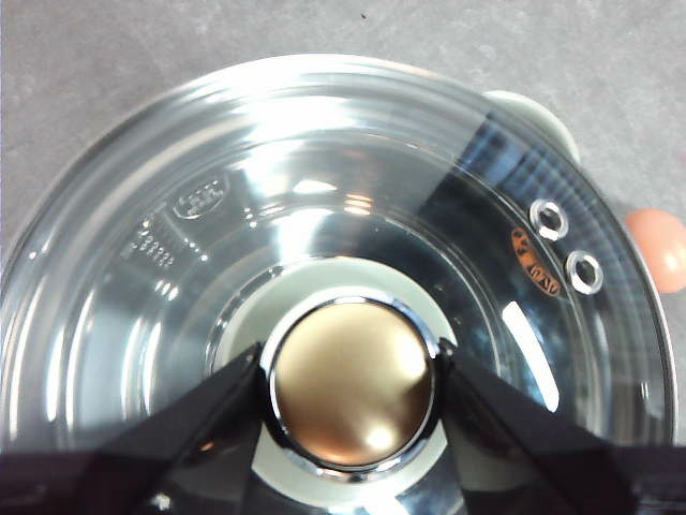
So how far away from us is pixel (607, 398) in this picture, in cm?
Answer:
approximately 18.3cm
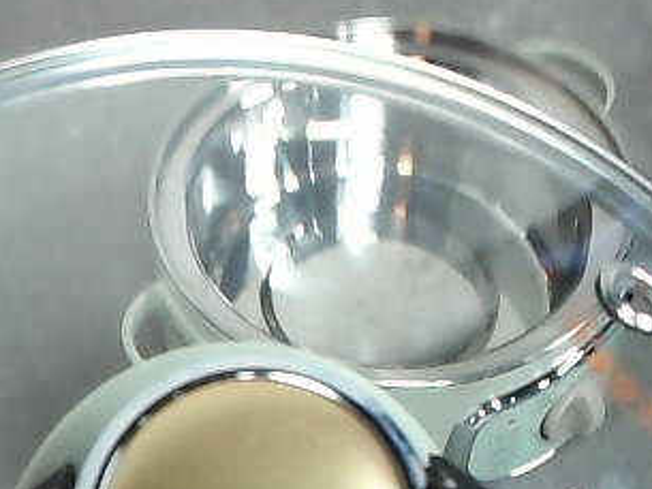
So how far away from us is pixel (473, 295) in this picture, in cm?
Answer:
approximately 48.2cm
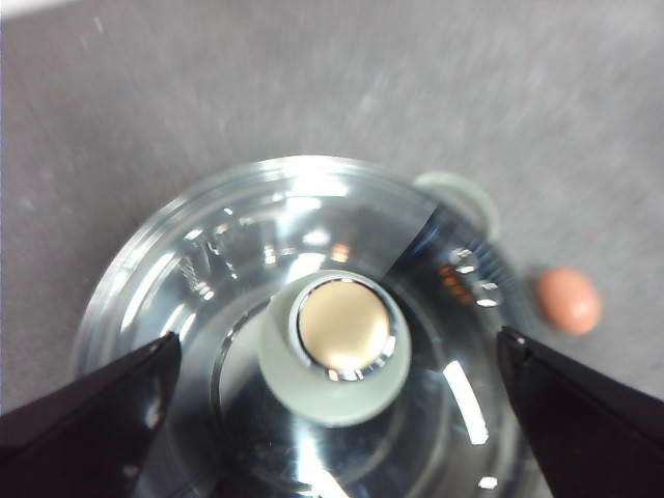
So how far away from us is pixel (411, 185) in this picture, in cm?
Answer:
approximately 30.5cm
